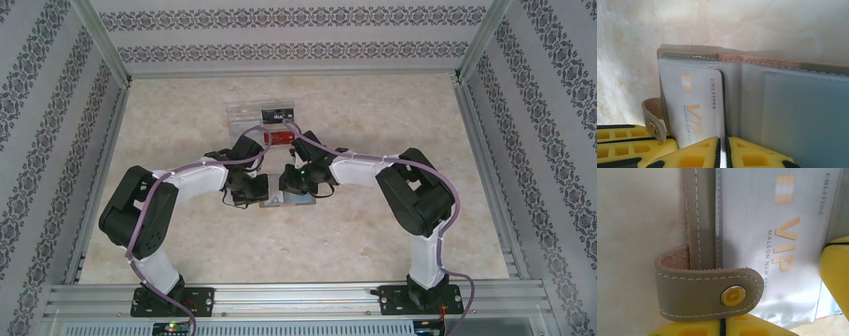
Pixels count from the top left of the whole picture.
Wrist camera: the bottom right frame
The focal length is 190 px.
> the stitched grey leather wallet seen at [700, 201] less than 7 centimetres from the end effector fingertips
yes
